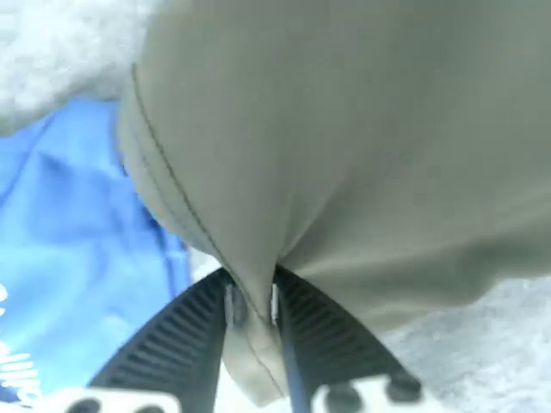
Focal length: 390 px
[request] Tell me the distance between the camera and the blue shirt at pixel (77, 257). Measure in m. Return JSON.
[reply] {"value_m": 0.145}
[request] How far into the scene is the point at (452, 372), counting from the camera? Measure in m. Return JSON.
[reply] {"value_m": 0.208}
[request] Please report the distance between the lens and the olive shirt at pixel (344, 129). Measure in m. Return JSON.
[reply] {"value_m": 0.141}
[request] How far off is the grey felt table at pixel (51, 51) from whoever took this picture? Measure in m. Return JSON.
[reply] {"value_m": 0.129}
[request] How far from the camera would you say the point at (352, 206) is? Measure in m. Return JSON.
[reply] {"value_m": 0.152}
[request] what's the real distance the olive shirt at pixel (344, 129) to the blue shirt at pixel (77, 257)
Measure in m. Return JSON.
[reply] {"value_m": 0.109}
